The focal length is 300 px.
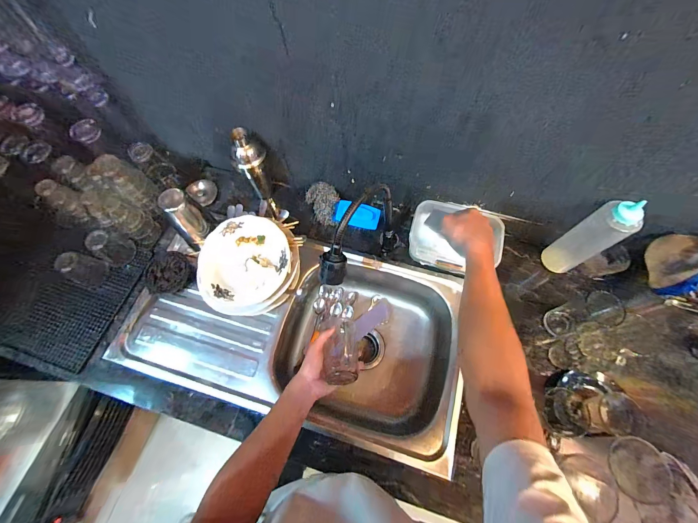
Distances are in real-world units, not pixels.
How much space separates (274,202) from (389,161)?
337 mm

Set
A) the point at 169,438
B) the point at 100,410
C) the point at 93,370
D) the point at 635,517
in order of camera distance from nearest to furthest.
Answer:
1. the point at 635,517
2. the point at 93,370
3. the point at 100,410
4. the point at 169,438

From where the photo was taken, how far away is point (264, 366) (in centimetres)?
63.6

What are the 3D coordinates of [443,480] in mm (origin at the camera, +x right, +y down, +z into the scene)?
(171, 398, 538)

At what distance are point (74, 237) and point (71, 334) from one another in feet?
0.764

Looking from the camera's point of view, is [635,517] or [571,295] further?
[571,295]

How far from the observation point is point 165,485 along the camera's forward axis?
4.358ft

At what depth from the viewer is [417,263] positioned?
2.337 feet

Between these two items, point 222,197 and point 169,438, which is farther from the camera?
point 169,438

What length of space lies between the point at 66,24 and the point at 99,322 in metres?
0.622

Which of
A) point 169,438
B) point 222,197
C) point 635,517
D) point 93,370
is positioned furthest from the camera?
point 169,438

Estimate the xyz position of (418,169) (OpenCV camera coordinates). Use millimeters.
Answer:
(149, -197, 634)

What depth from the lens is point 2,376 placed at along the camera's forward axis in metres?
0.879

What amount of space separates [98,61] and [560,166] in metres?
0.945

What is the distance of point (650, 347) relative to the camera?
0.702 metres

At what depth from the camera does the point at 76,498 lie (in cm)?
111.7

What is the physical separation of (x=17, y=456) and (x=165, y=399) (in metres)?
0.899

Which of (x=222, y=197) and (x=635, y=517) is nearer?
(x=635, y=517)

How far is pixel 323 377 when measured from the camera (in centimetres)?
55.0

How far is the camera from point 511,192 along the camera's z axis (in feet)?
2.045

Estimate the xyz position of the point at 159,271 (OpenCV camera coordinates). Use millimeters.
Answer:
(-442, 24, 694)

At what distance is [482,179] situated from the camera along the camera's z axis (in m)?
0.618

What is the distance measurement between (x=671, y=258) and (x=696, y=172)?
144 mm
